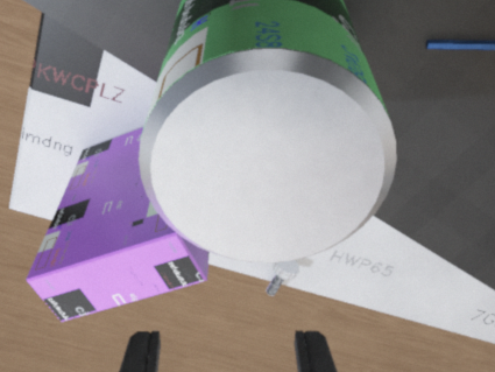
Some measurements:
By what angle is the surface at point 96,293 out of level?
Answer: Approximately 0°.
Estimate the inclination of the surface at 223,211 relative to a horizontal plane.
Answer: Approximately 0°.
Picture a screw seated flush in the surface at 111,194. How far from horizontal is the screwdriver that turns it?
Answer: Approximately 0°.
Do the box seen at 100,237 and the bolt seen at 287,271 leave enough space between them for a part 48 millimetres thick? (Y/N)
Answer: Y.
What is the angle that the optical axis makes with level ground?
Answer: Approximately 54°.
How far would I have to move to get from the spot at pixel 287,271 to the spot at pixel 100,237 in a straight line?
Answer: Approximately 131 millimetres.
